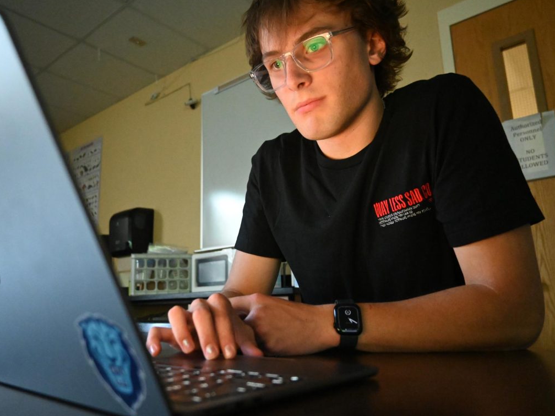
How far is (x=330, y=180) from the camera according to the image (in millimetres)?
1028

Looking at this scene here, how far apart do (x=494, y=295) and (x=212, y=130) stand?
2634 mm

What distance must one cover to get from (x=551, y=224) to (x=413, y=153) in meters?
1.23

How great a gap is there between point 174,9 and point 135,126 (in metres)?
1.30

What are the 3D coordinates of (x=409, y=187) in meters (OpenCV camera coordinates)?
(0.27, -0.04, 0.89)

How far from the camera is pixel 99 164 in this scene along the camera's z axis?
159 inches

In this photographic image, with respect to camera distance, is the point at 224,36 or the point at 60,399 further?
the point at 224,36

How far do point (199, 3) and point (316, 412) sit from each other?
279 cm

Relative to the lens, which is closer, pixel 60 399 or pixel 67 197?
pixel 67 197

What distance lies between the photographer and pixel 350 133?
1014mm

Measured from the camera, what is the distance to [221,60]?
10.3ft

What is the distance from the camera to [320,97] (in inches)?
37.8

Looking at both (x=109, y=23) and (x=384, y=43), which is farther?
(x=109, y=23)

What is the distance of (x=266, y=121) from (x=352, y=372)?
2521mm

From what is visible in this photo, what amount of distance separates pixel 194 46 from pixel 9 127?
3.11 m

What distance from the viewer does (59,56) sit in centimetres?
317

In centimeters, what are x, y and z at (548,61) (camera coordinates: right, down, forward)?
(113, -61, 189)

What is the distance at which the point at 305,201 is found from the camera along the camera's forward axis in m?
1.06

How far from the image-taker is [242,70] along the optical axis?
2.97 m

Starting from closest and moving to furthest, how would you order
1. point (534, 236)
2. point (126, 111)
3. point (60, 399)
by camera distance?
point (60, 399) < point (534, 236) < point (126, 111)

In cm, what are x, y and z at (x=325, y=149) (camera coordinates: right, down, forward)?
(11, -14, 106)

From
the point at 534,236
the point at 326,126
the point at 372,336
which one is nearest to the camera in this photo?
the point at 372,336

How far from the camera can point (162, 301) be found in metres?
2.41
